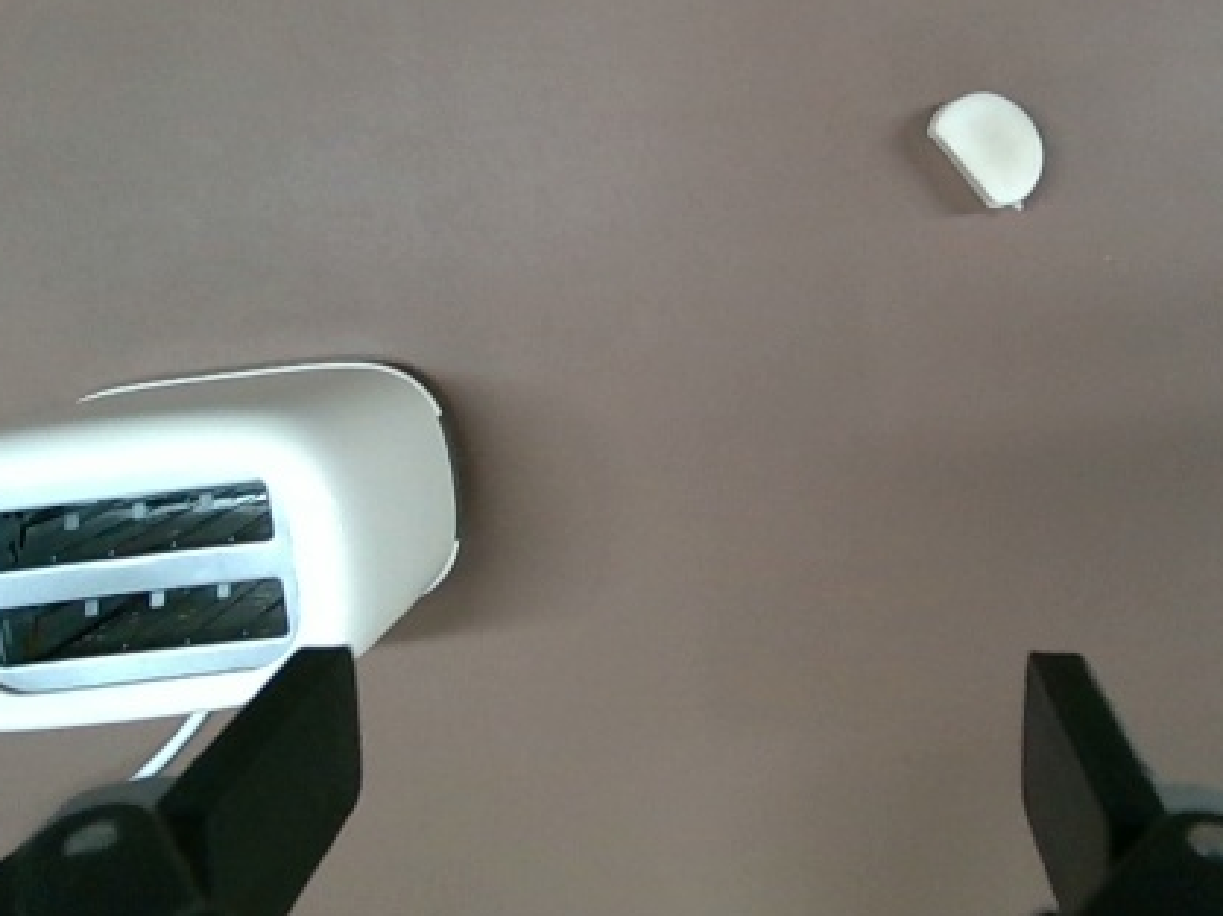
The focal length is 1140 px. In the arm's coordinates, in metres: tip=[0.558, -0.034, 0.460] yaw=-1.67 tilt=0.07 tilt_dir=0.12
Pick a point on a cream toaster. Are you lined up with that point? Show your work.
Cream toaster: pixel (138, 557)
Spot straight below the gripper: (758, 388)
Error right in the image ≈ -0.275 m
Error up in the image ≈ -0.056 m
Image right, in the arm's axes = (cos(yaw), sin(yaw)) = (cos(-1.67), sin(-1.67)) = (-0.099, -0.995)
Image up, in the arm's axes = (-sin(yaw), cos(yaw)) = (0.995, -0.099)
Move = error right × image right + error up × image up = -0.275 × (-0.099, -0.995) + (-0.056) × (0.995, -0.099) = (-0.028, 0.279) m
Target = tip + move = (0.558, -0.034) + (-0.028, 0.279) = (0.530, 0.245) m
Length of the move = √((-0.028)² + 0.279²) = 0.280 m
Lined up (within 0.02 m)? 0.280 ≥ 0.02, so no
